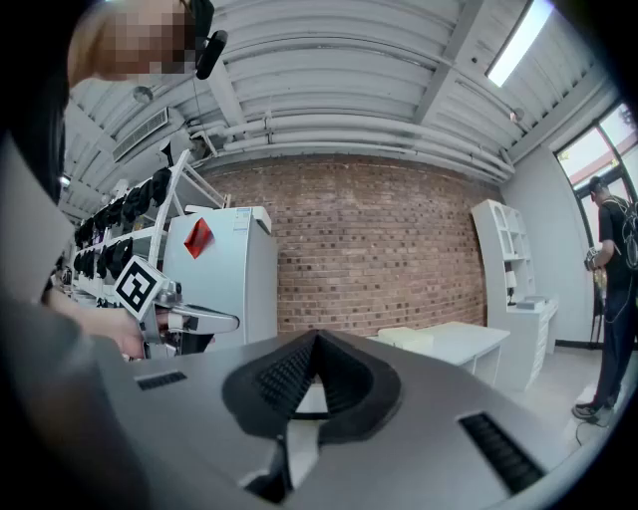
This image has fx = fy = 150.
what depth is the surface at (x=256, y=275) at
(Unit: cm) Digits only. 71.4
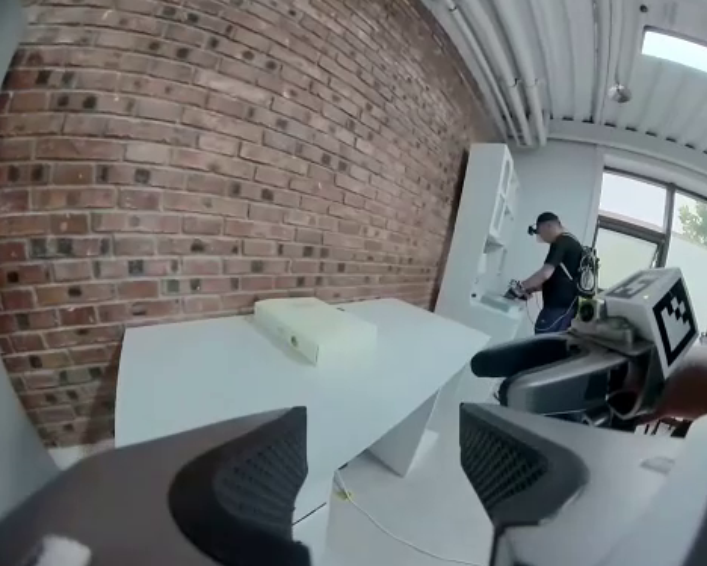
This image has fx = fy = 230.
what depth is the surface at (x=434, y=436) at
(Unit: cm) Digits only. 107.4
